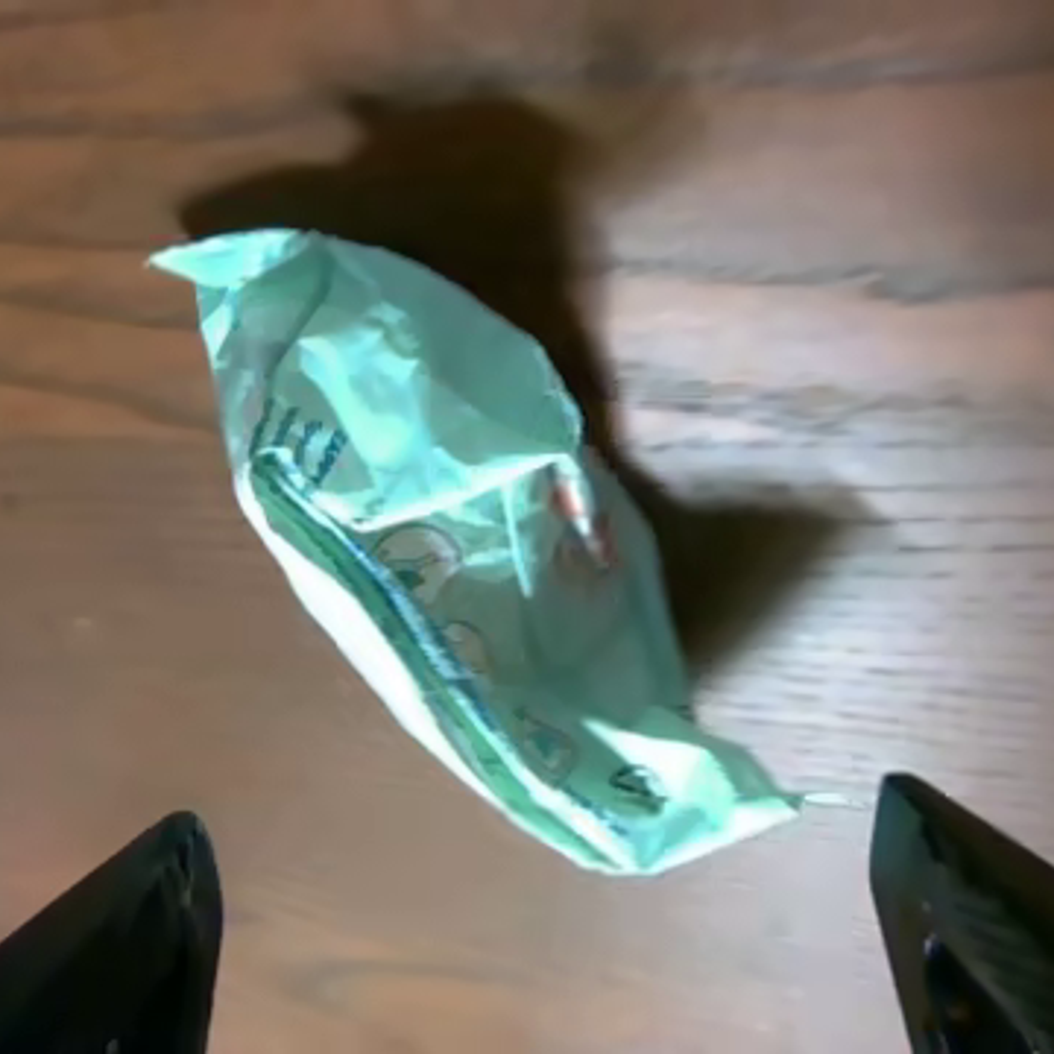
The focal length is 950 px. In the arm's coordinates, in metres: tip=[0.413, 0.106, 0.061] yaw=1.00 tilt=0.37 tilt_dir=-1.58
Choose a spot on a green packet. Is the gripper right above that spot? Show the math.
Green packet: pixel (455, 531)
Spot straight below the gripper: (650, 520)
Gap right in the image ≈ -0.021 m
Gap up in the image ≈ 0.009 m
Image right, in the arm's axes = (cos(yaw), sin(yaw)) = (cos(1.00), sin(1.00)) = (0.540, 0.841)
Image up, in the arm's axes = (-sin(yaw), cos(yaw)) = (-0.841, 0.540)
Move = gap right × image right + gap up × image up = -0.021 × (0.540, 0.841) + 0.009 × (-0.841, 0.540) = (-0.019, -0.013) m
Target = tip + move = (0.413, 0.106) + (-0.019, -0.013) = (0.394, 0.093) m
Length of the move = √((-0.019)² + (-0.013)²) = 0.023 m
Lined up (within 0.02 m)? 0.023 ≥ 0.02, so no
